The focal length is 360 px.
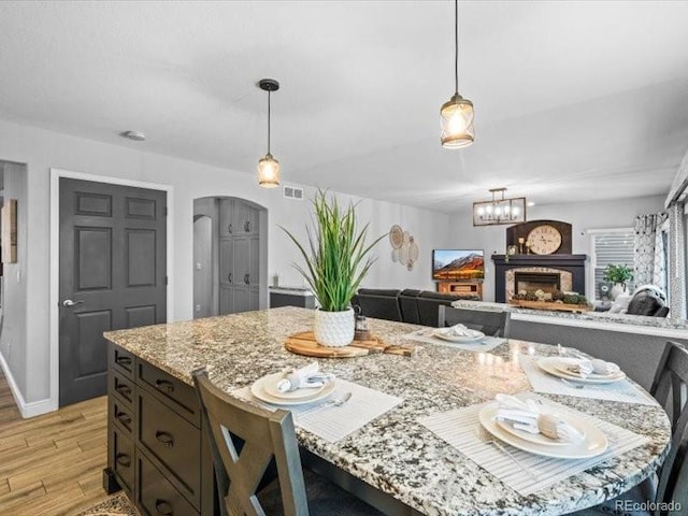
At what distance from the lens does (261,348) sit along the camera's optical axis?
66.4 inches

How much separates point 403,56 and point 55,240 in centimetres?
323

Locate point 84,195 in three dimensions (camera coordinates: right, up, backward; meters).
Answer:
(-2.40, 0.58, -3.37)

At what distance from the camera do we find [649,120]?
118 inches

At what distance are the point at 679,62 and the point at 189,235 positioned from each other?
14.2 ft

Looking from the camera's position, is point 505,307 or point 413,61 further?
point 505,307

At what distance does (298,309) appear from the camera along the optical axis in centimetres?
294

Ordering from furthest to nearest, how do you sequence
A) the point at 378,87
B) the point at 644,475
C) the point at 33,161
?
the point at 33,161
the point at 378,87
the point at 644,475

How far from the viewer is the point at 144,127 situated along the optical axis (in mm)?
3090

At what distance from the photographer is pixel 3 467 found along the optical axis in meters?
2.34

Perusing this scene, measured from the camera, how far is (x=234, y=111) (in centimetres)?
278

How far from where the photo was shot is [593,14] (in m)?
1.66

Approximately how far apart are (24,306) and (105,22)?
2.77m

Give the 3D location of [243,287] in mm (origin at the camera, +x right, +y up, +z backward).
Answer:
(-1550, -456, -5609)

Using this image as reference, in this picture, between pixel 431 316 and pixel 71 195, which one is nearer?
pixel 71 195

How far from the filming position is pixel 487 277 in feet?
28.9

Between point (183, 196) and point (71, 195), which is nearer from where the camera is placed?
point (71, 195)

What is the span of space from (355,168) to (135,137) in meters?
2.43

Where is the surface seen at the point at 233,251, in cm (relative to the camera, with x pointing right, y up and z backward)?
(-177, 11, -583)

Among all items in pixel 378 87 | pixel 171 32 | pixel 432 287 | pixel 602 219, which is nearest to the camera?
pixel 171 32

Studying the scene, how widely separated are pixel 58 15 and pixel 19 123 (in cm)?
186

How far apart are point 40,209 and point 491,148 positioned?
4277 mm

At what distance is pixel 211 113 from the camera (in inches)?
111
